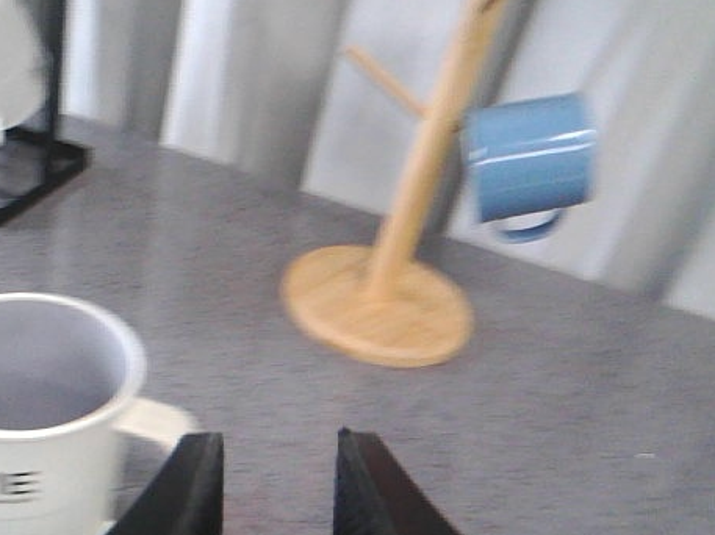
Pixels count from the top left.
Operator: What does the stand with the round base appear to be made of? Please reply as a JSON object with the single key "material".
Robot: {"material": "wood"}
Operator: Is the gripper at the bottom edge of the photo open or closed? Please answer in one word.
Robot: Open
Operator: Figure out whether the cup at (19, 438) lies left or right of the hand.
Robot: Left.
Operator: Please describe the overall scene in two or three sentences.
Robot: The photo shows a grey, speckled surface with a pale, vertically folded backdrop behind it. A blue mug hangs from a stand with a round base, and a white mug with dark lettering is partly visible at the lower left. Two black gripper fingers extend into view from the bottom edge, and part of a black frame appears at the upper left.
Operator: Along the approach vector, what's the offset from the TCP to the cup at (19, 438)? Roughly is fine.
Robot: 12 cm.
